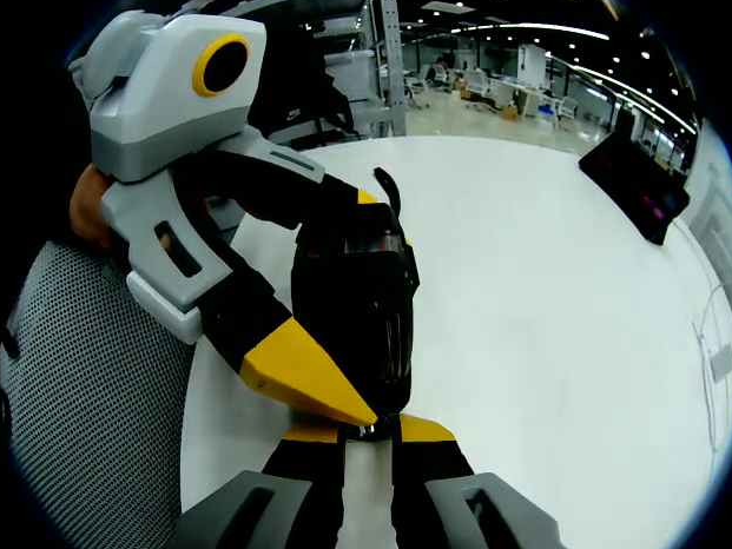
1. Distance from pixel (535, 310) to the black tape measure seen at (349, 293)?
5.9 inches
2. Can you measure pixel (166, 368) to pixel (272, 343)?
6.7 inches
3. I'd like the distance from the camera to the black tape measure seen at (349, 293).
3.3 inches
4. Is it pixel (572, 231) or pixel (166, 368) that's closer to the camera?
pixel (166, 368)
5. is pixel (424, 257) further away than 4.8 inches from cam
yes
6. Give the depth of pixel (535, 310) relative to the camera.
6.1 inches
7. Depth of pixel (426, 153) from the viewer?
13.3 inches
